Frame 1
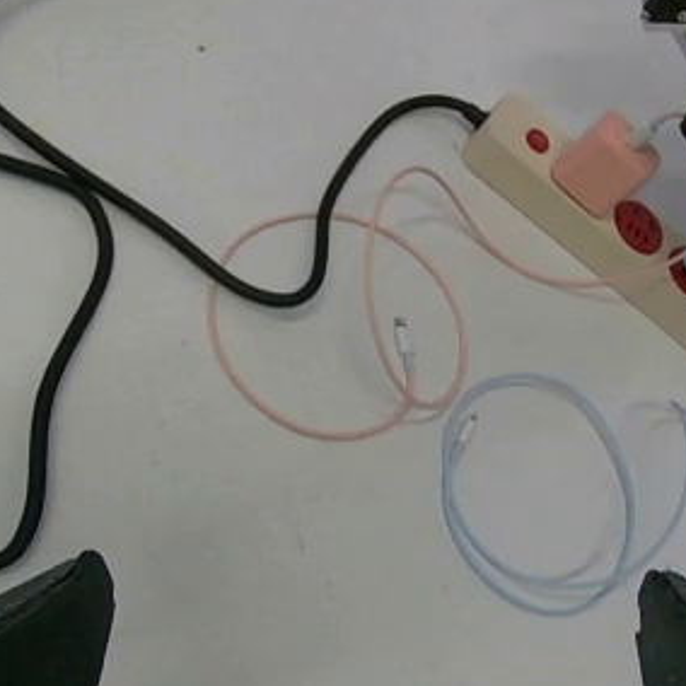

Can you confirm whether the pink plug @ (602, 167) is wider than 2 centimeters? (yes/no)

yes

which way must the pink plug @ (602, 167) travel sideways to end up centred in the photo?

left

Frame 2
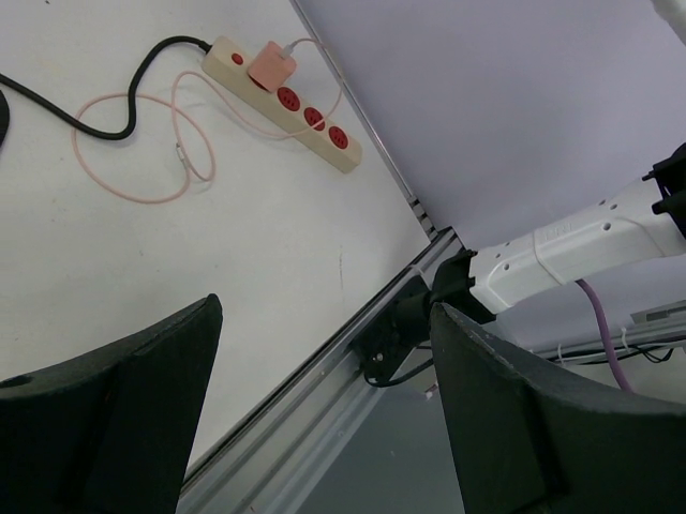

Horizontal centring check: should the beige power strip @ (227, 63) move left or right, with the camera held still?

right

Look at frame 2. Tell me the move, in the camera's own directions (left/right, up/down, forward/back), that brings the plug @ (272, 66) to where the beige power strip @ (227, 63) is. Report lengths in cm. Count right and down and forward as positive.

(-5.4, -0.3, -0.2)

